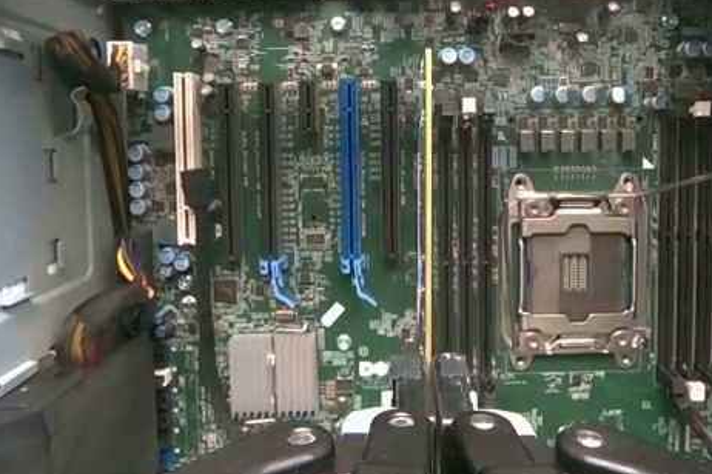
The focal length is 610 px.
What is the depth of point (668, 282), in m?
0.317
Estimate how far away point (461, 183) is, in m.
0.315
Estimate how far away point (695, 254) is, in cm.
31.9
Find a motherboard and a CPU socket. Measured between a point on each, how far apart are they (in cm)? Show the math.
Motherboard: at (446, 176), depth ≈ 31.5 cm
CPU socket: at (577, 256), depth ≈ 31.8 cm
Offset across the image ≈ 8.1 cm
Depth offset = 31.8 - 31.5 = 0.3 cm
Distance = sqrt(offset across the image^2 + depth offset^2) = sqrt(8.1^2 + 0.3^2) = 8.1 cm
